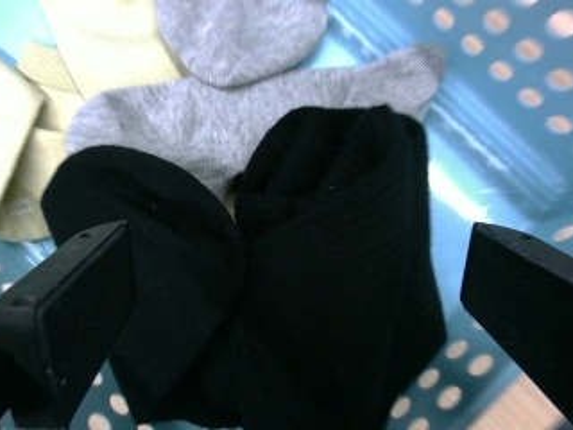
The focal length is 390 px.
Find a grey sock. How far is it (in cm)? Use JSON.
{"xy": [237, 40], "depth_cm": 15.8}
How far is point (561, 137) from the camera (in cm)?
15.0
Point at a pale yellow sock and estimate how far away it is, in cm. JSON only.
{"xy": [110, 43], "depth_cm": 16.8}
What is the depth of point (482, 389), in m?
0.12
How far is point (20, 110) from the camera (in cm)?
16.2
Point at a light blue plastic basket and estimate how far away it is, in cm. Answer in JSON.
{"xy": [534, 120], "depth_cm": 15.3}
